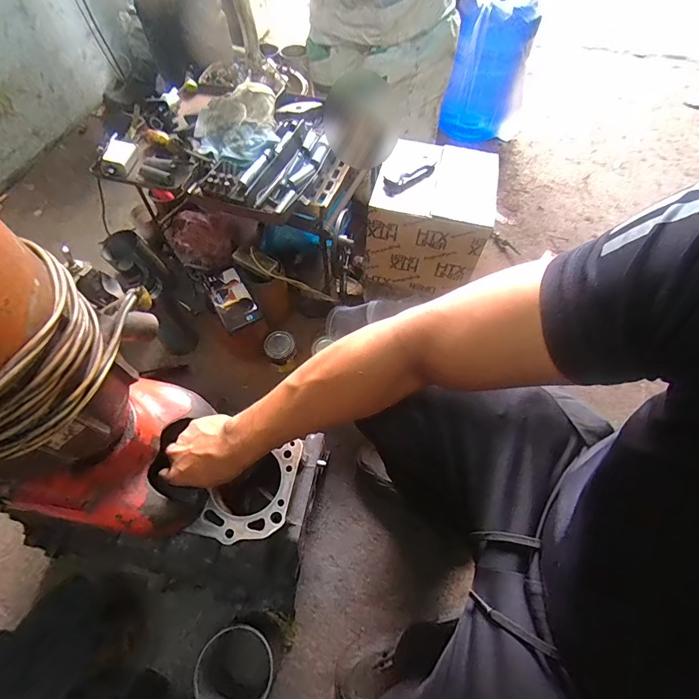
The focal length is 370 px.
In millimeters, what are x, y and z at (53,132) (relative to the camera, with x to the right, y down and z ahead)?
(-1039, -763, 1305)

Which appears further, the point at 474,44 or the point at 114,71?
the point at 114,71

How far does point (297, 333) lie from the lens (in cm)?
96.8

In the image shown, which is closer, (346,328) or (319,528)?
(319,528)

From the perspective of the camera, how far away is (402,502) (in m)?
0.70

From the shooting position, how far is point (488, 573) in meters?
0.40

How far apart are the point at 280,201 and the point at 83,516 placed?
533mm

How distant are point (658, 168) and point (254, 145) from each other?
1.35m

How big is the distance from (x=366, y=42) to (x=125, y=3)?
3.976 ft

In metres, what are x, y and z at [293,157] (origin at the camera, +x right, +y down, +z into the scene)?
(-0.105, -0.363, 0.701)

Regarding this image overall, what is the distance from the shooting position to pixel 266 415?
402 mm

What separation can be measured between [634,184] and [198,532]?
1547 mm

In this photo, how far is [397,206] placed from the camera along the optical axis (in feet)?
2.15

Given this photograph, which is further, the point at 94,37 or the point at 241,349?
the point at 94,37

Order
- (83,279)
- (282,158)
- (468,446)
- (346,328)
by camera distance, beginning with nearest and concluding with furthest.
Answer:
1. (83,279)
2. (468,446)
3. (282,158)
4. (346,328)

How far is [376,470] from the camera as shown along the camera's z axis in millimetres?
728

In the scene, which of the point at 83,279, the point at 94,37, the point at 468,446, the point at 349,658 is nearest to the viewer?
the point at 83,279

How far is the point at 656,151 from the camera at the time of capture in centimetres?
127.8

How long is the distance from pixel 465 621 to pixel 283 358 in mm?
589

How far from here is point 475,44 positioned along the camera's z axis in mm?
1093

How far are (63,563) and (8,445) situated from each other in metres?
0.58

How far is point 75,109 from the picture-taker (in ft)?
4.46

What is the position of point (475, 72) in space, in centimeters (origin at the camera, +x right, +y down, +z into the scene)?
(39.4, -86.9, 116.6)
